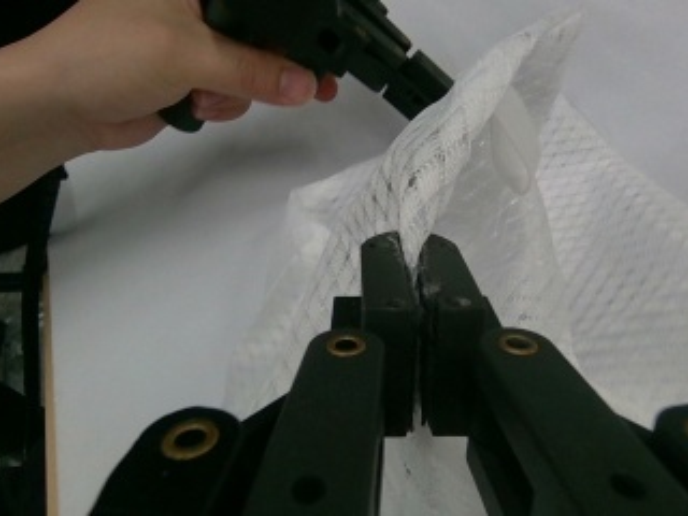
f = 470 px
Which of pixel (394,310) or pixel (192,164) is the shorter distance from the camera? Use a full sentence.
Of pixel (394,310) and pixel (192,164), the lower depth value goes to pixel (394,310).
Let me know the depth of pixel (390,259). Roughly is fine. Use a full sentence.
The picture puts pixel (390,259) at a depth of 96 millimeters.
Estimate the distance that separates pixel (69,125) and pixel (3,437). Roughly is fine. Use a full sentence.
Taking depth into account, pixel (69,125) and pixel (3,437) are 260 millimeters apart.
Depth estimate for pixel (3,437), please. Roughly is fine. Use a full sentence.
From the lens, pixel (3,437) is about 355 millimeters away.
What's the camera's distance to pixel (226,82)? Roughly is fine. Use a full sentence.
Relative to the camera, pixel (226,82) sits at a depth of 204 millimeters.
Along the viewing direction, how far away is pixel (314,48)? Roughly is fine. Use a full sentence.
The camera is separated from pixel (314,48) by 184 millimeters.
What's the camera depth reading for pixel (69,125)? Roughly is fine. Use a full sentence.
Pixel (69,125) has a depth from the camera of 225 millimeters.
